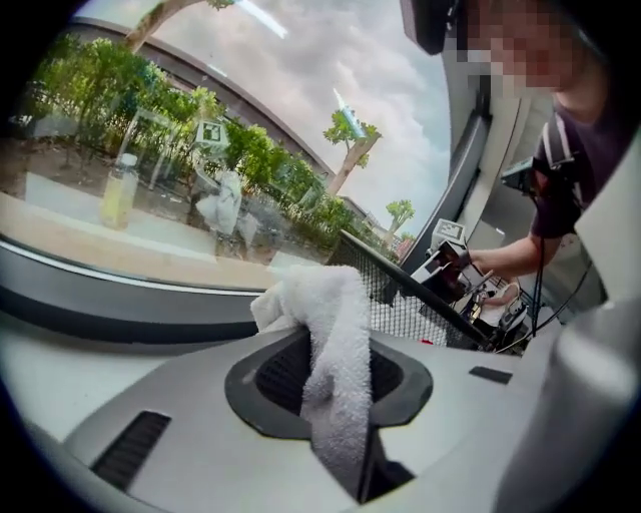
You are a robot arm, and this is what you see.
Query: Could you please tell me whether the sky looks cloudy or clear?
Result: It looks cloudy.
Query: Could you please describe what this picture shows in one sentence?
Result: A wide-angle view shows a white towel at a grey and black gripper beside a large window with greenery outside, while a person with a blurred face handles a device on the right.
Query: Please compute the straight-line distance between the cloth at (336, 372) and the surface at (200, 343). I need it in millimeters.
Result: Approximately 274 mm
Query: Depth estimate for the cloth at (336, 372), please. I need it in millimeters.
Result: Approximately 72 mm
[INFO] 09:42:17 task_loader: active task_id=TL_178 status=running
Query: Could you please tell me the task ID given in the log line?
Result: TL_178
